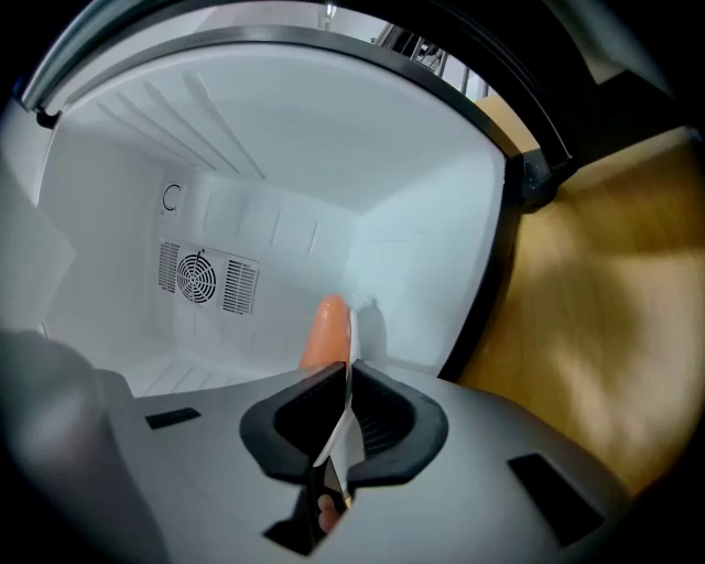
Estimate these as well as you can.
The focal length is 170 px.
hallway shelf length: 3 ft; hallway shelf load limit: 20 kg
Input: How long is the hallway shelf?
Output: The hallway shelf is 3 ft long.
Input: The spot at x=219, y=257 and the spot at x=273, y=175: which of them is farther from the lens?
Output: the spot at x=219, y=257
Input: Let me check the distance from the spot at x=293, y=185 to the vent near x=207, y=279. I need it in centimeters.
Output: around 20.1cm
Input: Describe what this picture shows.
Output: A gripper holding an orange and white item reaches into an empty white compartment with a round fan grille on its back wall, beside a wooden surface.
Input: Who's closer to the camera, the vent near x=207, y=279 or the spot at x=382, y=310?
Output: the spot at x=382, y=310
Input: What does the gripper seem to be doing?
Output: Placing or removing an item in a white compartment
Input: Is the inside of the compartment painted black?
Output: No, the inside is white.
